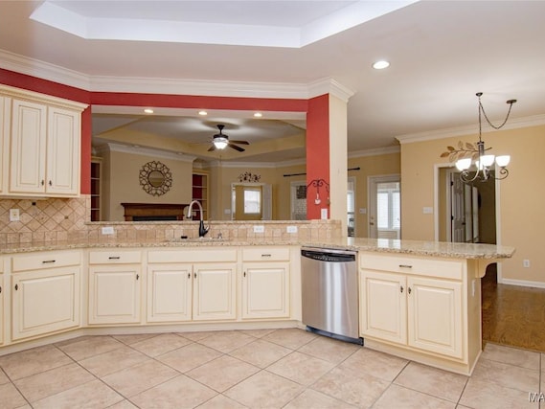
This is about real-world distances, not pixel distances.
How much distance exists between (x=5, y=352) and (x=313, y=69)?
367 centimetres

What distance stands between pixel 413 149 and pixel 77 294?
560cm

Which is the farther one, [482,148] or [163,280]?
[482,148]

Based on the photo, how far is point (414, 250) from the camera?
242cm

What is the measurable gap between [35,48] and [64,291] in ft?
7.07

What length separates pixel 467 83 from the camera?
144 inches

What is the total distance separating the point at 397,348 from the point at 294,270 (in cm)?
111

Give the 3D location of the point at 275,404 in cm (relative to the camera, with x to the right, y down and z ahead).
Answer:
(2, 119, 195)

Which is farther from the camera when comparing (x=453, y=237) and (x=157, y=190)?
(x=157, y=190)

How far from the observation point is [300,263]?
3.15 metres

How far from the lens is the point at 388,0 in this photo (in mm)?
2400

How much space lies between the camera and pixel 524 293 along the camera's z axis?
4426 mm

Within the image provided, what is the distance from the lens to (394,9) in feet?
7.76

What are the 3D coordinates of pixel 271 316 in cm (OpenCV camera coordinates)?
(-1, 108, 316)

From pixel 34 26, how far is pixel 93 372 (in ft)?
8.77

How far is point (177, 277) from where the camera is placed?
3.08 m

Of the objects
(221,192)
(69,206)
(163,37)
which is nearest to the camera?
(163,37)

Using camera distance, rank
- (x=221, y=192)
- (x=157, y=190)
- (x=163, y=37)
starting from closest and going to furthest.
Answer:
(x=163, y=37), (x=157, y=190), (x=221, y=192)

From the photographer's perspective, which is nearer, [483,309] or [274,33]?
[274,33]

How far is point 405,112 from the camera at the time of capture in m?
4.71

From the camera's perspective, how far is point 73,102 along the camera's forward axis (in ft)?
10.6

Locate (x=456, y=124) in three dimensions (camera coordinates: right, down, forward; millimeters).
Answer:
(3002, -1312, 5260)

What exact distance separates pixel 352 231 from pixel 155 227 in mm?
5276
